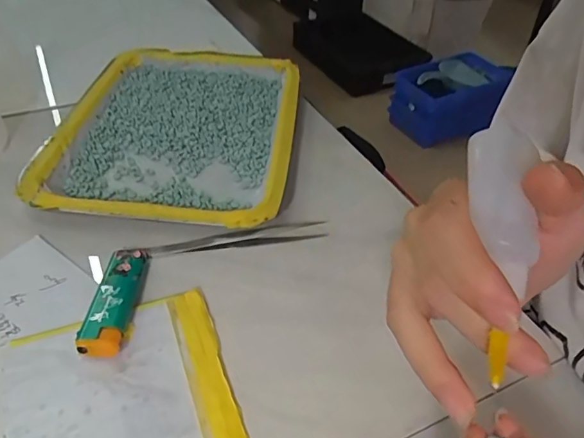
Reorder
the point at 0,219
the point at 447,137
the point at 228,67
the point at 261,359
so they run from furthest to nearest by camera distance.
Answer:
the point at 447,137 → the point at 228,67 → the point at 0,219 → the point at 261,359

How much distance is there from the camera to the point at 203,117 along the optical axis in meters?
0.456

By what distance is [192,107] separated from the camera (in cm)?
46.6

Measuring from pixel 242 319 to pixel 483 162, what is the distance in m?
0.169

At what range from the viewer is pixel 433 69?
2117 millimetres

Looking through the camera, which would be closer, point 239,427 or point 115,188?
point 239,427

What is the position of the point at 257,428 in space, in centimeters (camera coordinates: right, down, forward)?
(-1.7, 10.3, 24.8)

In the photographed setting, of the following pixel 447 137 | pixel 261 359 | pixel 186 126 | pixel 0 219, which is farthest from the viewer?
pixel 447 137

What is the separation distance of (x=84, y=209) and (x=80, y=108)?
0.143 metres

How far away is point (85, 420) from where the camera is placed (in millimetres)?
245

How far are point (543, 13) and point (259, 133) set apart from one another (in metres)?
2.452

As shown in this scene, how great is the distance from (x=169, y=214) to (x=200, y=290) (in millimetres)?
59

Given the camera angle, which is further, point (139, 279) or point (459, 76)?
point (459, 76)

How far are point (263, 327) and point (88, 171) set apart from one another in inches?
7.82

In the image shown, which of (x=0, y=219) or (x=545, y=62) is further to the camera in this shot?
(x=0, y=219)

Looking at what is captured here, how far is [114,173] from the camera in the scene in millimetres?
397

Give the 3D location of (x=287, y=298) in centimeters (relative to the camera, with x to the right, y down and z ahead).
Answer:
(-0.3, 5.0, 31.4)

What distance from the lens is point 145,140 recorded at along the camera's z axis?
429 millimetres

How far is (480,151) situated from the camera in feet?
0.640

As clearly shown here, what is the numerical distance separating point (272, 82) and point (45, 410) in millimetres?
373

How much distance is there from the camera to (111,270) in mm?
308

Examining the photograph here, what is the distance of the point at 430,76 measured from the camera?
82.06 inches

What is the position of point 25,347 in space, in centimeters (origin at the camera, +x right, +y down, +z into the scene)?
(-14.6, 7.0, 27.6)
